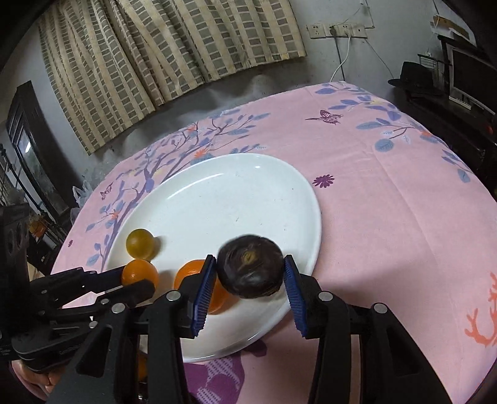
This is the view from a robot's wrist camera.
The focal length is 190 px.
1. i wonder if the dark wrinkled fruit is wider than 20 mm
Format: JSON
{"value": true}
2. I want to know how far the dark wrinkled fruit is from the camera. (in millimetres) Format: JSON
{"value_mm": 106}
